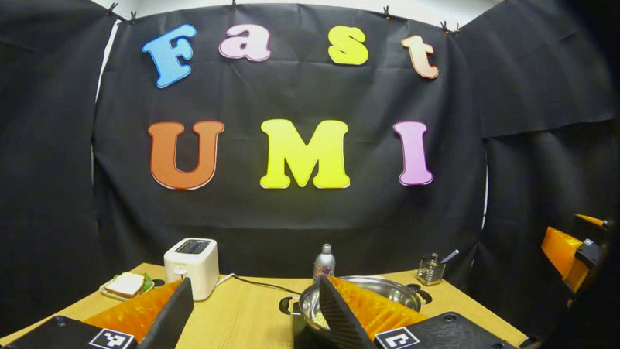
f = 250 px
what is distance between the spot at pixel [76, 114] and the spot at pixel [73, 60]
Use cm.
30.4 cm
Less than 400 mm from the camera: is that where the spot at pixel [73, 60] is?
no
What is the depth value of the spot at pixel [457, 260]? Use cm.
87.3 cm
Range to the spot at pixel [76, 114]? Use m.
0.629 m
